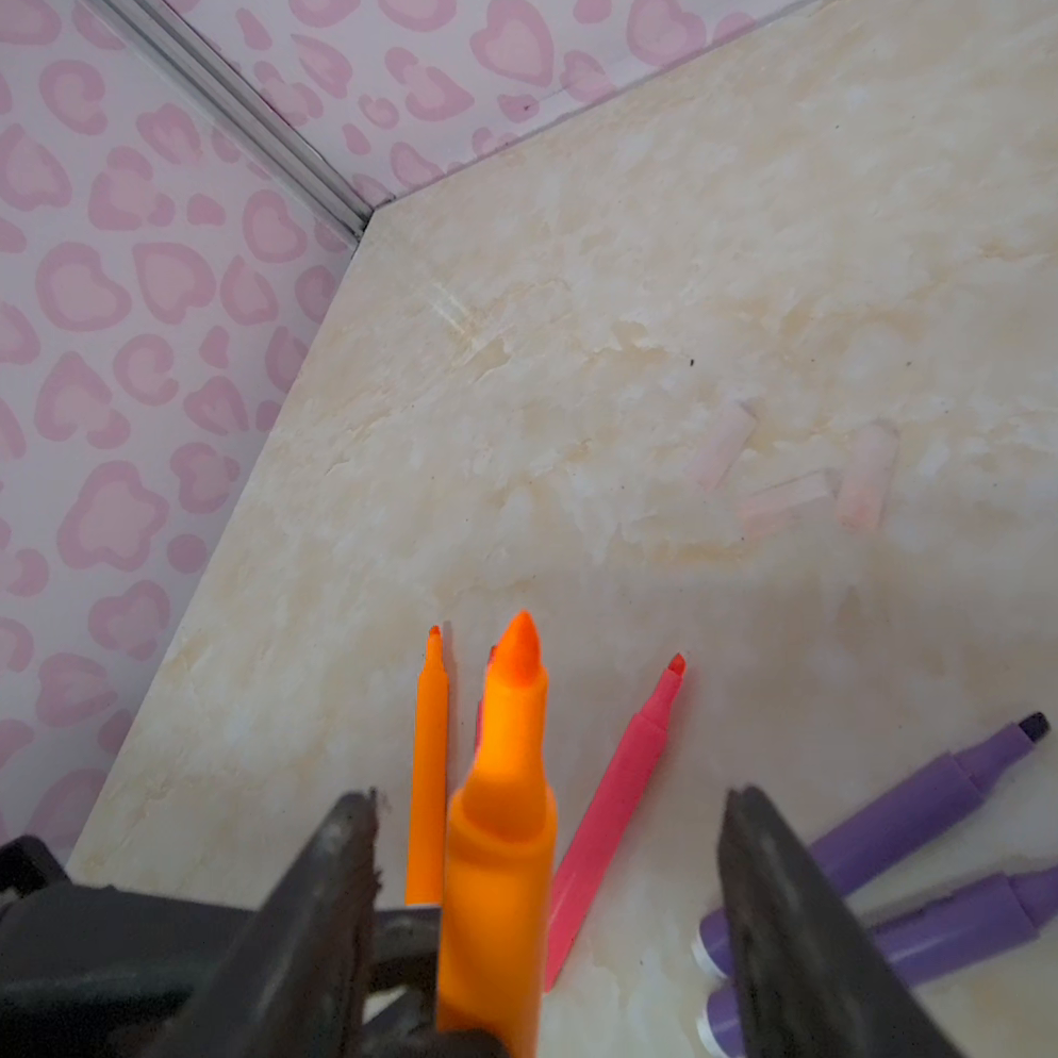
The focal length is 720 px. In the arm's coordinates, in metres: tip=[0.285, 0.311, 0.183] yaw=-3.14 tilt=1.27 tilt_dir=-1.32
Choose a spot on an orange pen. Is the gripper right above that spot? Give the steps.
Orange pen: pixel (502, 808)
Spot straight below the gripper: (535, 832)
Offset right in the picture ≈ 0.002 m
Offset up in the picture ≈ 0.001 m
Picture right, in the arm's axes = (cos(yaw), sin(yaw)) = (cos(-3.14), sin(-3.14)) = (-1.000, -0.002)
Picture up, in the arm's axes = (-sin(yaw), cos(yaw)) = (0.002, -1.000)
Move = offset right × picture right + offset up × picture up = 0.002 × (-1.000, -0.002) + 0.001 × (0.002, -1.000) = (-0.002, -0.001) m
New position = tip + move = (0.285, 0.311) + (-0.002, -0.001) = (0.283, 0.310) m
Distance to move = √((-0.002)² + (-0.001)²) = 0.002 m
Lined up (within 0.02 m)? 0.002 < 0.02, so yes
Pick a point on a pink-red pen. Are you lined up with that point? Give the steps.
Pink-red pen: pixel (624, 781)
Spot straight below the gripper: (535, 832)
Offset right in the picture ≈ -0.084 m (measured in the arm's xy plane; from this camera angle, the point appears right of the landing spot)
Offset up in the picture ≈ 0.056 m
Picture right, in the arm's axes = (cos(yaw), sin(yaw)) = (cos(-3.14), sin(-3.14)) = (-1.000, -0.002)
Picture up, in the arm's axes = (-sin(yaw), cos(yaw)) = (0.002, -1.000)
Move = offset right × picture right + offset up × picture up = -0.084 × (-1.000, -0.002) + 0.056 × (0.002, -1.000) = (0.084, -0.056) m
New position = tip + move = (0.285, 0.311) + (0.084, -0.056) = (0.369, 0.255) m
Distance to move = √(0.084² + (-0.056)²) = 0.101 m
Lined up (within 0.02 m)? 0.101 ≥ 0.02, so no
